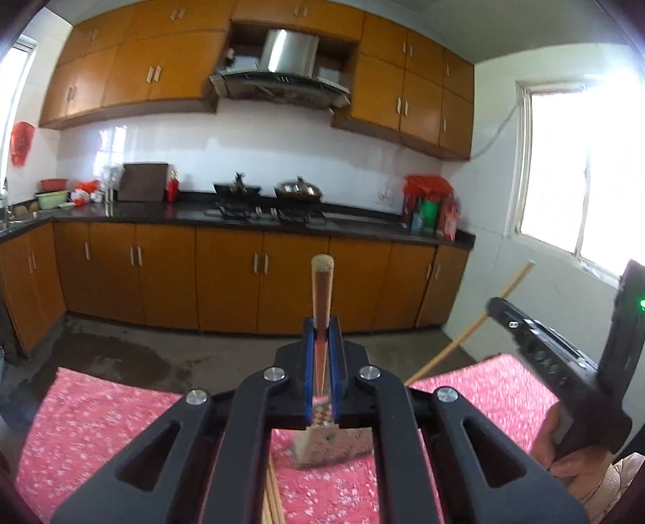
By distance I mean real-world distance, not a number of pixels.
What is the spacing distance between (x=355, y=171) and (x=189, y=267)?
1438 millimetres

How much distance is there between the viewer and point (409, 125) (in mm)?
1544

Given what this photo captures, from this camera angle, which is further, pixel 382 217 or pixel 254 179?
pixel 382 217

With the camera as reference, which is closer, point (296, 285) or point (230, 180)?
point (296, 285)

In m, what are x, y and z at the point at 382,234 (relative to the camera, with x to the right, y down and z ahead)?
(0.379, -0.172, 1.568)

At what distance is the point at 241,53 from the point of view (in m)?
1.38

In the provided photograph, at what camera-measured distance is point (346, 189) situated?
1.98m

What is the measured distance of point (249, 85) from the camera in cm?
124.9

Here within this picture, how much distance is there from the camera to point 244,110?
1581mm

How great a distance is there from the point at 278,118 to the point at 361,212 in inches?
40.09

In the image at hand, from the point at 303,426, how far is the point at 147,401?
459 millimetres

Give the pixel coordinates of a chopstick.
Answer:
(322, 291)

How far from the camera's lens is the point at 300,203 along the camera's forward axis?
1.58m

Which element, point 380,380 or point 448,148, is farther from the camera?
point 448,148

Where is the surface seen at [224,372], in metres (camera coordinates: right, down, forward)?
(-0.544, 0.616, 1.232)

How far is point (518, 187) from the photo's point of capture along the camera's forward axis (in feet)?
4.45

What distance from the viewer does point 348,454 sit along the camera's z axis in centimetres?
29.9

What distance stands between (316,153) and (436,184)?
3.414ft
